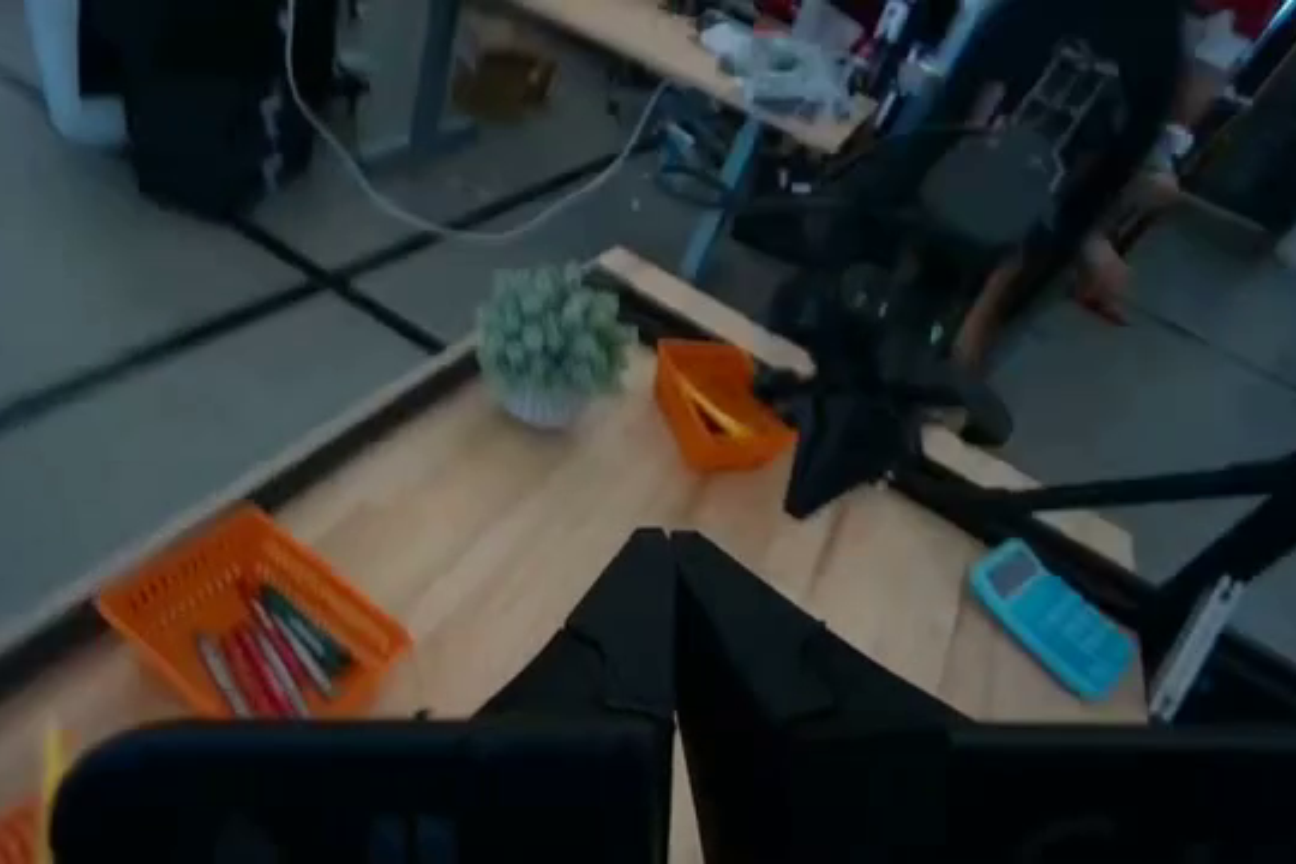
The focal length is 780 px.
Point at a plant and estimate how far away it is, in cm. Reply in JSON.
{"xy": [555, 339], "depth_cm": 68.8}
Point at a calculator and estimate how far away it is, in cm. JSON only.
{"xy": [1062, 627], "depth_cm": 76.0}
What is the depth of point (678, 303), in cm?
103.6
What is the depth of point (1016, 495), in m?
0.83
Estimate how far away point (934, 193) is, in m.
0.42
